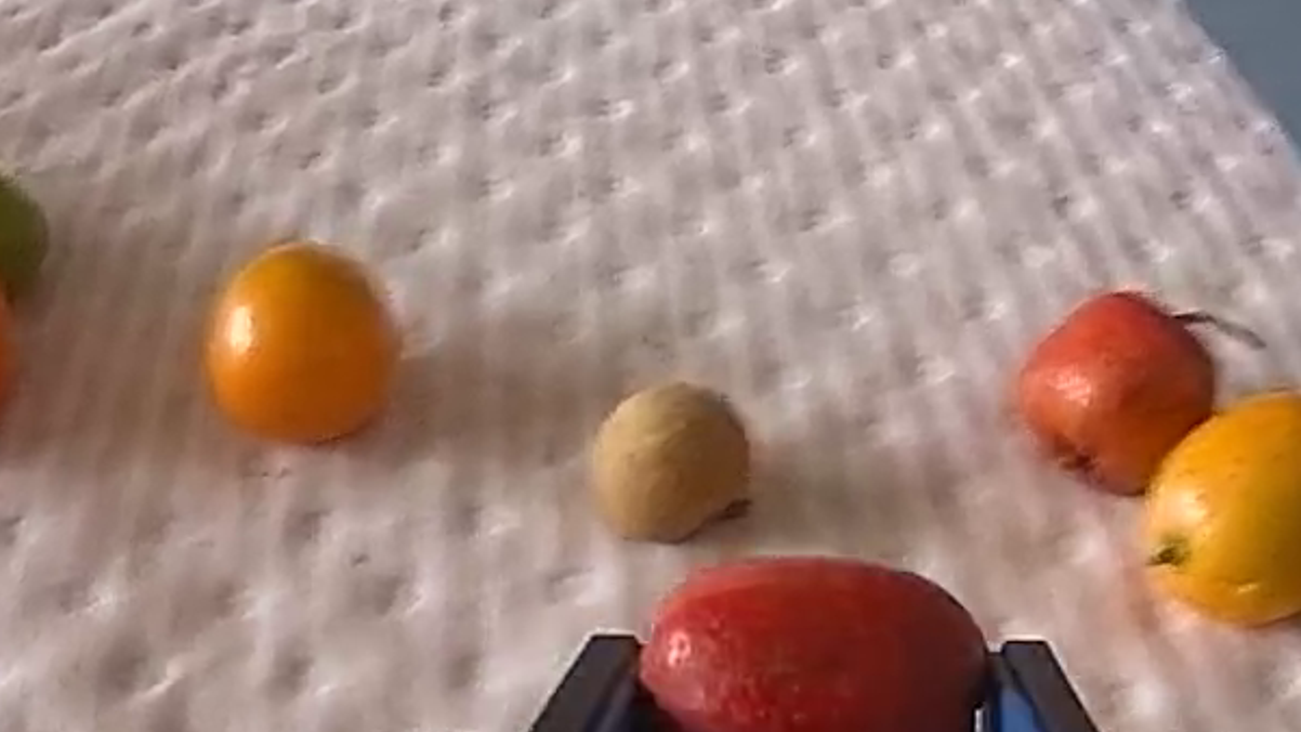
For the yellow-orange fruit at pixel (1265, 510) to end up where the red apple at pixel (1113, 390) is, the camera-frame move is 1.8 cm to the left, 1.6 cm up and 2.1 cm forward.
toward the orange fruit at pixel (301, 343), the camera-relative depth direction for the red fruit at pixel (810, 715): farther
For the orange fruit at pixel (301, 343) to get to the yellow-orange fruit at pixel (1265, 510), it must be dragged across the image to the right.
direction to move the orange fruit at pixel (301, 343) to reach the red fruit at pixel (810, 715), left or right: right
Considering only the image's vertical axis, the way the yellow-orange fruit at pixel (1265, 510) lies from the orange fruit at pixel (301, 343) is down.
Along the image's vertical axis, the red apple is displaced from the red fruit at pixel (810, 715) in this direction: up.
